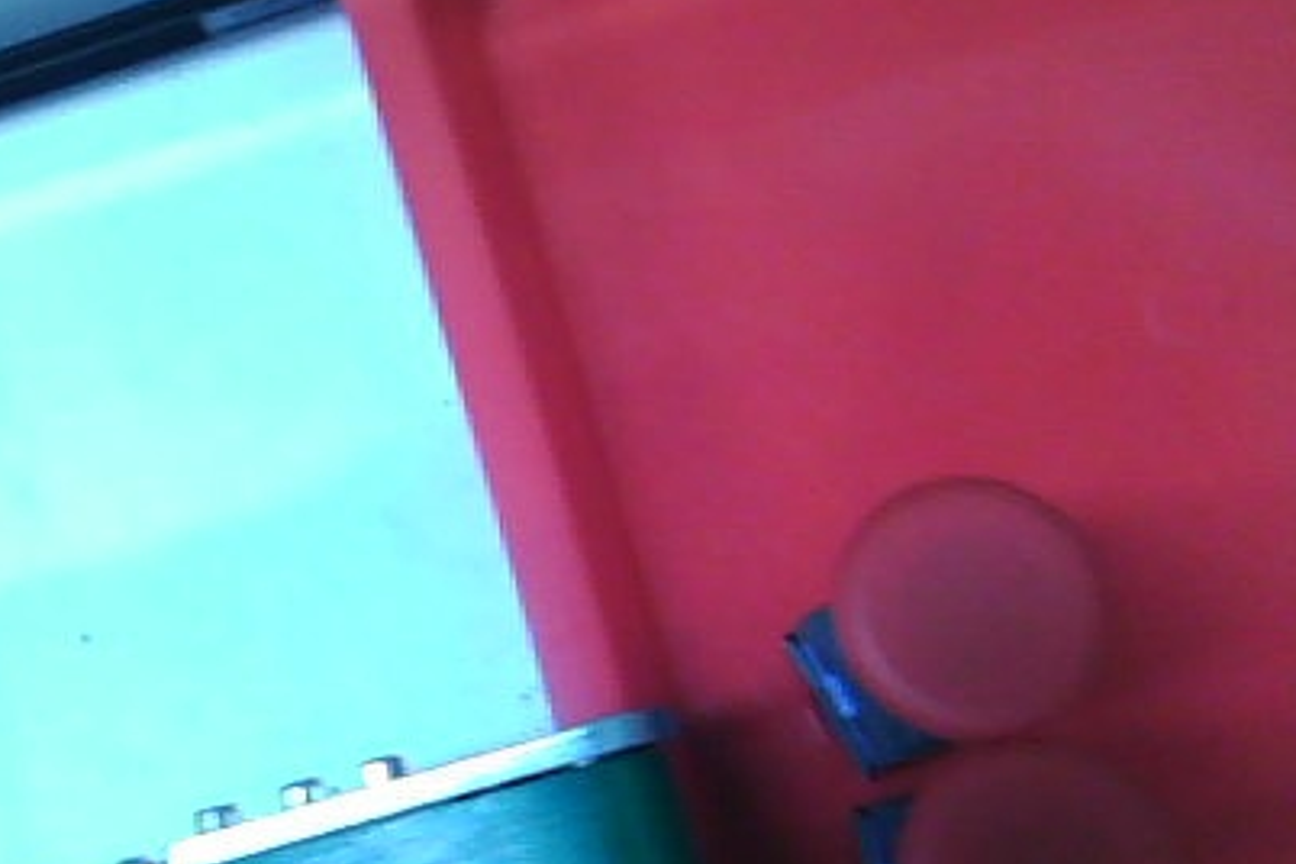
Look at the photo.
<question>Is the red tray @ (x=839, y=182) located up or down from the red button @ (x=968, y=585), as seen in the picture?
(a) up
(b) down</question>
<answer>(a)</answer>
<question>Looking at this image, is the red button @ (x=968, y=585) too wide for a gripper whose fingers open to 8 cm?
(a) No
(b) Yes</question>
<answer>(a)</answer>
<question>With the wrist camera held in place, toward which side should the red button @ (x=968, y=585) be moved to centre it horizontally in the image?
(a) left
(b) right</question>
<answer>(a)</answer>
